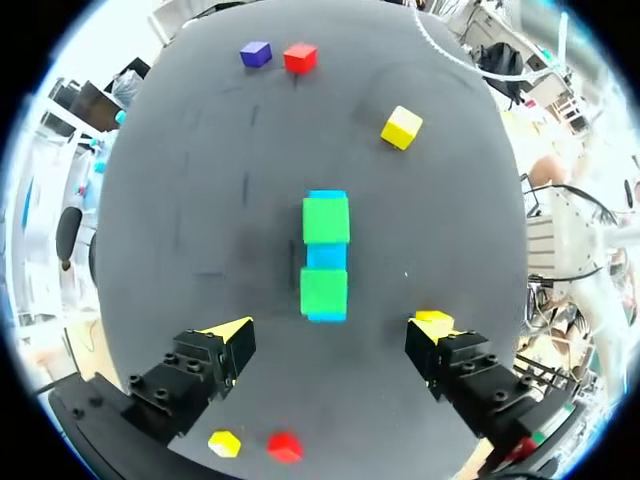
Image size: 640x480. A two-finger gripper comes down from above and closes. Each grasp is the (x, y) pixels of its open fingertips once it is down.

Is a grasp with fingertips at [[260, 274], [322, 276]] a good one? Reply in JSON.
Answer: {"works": false, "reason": "finger_hits_object"}

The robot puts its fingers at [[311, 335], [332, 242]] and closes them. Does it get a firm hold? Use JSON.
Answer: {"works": false, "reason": "blocked"}

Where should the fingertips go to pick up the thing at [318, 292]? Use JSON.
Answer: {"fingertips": [[291, 286], [354, 285]]}

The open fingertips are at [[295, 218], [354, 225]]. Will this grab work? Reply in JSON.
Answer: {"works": true}

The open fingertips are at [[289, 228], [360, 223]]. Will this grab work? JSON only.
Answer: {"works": true}

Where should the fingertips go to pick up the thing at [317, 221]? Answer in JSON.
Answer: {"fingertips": [[291, 226], [357, 226]]}

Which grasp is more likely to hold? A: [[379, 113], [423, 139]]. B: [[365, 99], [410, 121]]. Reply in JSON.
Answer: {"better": "A", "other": "finger_hits_object"}

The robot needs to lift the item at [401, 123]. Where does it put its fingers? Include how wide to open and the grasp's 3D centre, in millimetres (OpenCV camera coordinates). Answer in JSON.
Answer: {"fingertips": [[378, 119], [418, 144]], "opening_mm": 53, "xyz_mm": [75, -123, 198]}

